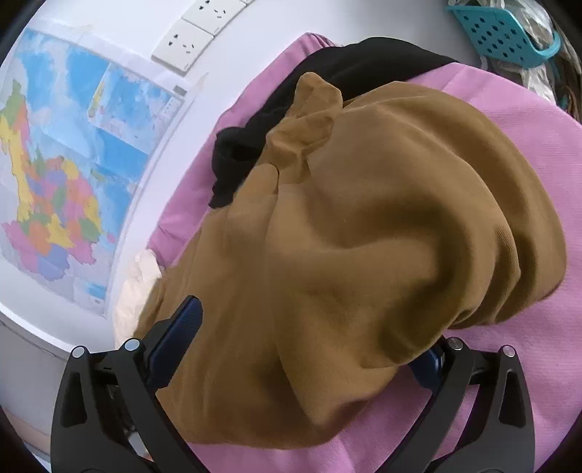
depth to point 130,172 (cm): 41
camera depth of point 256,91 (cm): 37
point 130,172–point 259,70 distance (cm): 36
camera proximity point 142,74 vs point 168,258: point 142,74
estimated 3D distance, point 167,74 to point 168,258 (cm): 46
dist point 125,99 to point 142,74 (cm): 6
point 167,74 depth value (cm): 30
